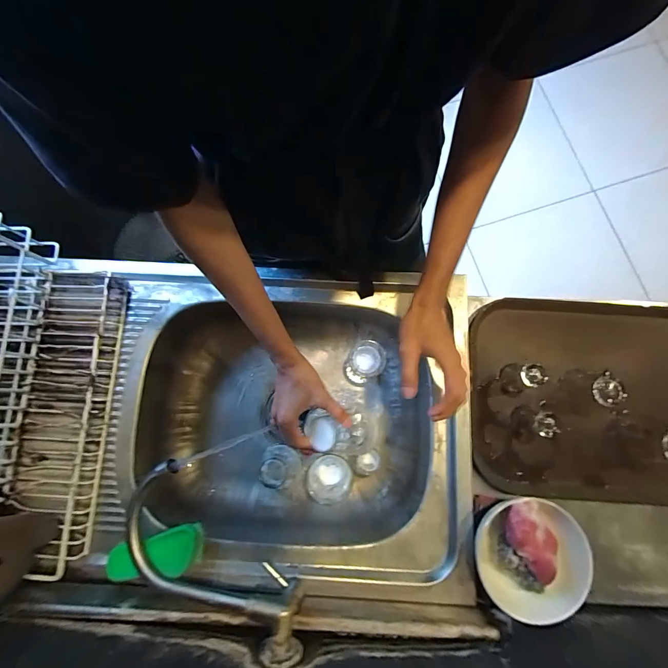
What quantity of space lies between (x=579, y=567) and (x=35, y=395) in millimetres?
823

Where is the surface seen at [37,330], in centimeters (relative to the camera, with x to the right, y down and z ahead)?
(-47.1, -0.6, 53.7)

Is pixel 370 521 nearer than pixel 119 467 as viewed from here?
No

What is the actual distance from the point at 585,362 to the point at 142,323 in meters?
0.73

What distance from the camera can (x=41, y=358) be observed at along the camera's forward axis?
53.6 centimetres

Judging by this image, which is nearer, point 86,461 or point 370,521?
point 86,461

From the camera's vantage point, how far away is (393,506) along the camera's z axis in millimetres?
571

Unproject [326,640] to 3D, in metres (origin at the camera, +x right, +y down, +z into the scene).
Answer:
(-0.009, 0.365, 0.403)

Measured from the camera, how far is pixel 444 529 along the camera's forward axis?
49.8cm

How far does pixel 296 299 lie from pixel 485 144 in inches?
13.52

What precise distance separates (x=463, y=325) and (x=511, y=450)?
20.9cm

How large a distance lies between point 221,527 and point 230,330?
13.77 inches

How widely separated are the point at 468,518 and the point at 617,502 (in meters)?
0.24

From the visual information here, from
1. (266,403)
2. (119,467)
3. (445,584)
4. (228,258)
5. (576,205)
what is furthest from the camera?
(576,205)

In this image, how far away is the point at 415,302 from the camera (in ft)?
1.39

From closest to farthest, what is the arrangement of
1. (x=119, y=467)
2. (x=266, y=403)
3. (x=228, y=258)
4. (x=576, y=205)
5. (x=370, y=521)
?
(x=228, y=258) < (x=119, y=467) < (x=370, y=521) < (x=266, y=403) < (x=576, y=205)

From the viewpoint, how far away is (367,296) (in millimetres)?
569

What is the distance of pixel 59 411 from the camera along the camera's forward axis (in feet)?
1.80

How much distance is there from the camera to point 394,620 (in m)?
0.43

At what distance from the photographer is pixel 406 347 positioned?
41.6 centimetres

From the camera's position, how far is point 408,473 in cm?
58.4

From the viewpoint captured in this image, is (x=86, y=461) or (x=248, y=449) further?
(x=248, y=449)

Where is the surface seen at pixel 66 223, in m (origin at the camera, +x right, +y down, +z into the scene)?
(-0.625, -0.258, 0.790)
